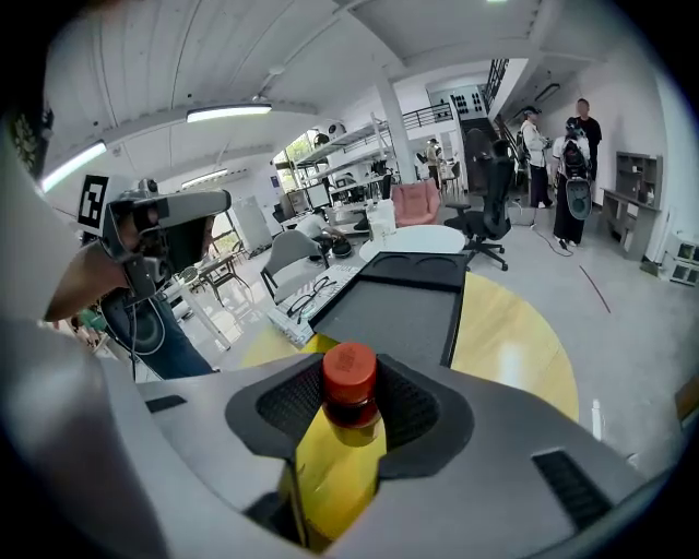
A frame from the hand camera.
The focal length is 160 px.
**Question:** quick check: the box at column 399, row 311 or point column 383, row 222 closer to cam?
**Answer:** The box at column 399, row 311 is in front.

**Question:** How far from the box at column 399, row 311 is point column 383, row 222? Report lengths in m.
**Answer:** Just about 0.444 m.

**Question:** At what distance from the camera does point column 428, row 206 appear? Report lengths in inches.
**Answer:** That's 79.9 in.

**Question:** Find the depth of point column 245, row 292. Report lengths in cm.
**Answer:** 286.5 cm from the camera.

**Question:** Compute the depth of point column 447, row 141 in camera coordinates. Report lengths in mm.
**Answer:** 5385 mm.

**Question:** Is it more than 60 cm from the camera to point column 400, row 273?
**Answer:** Nope

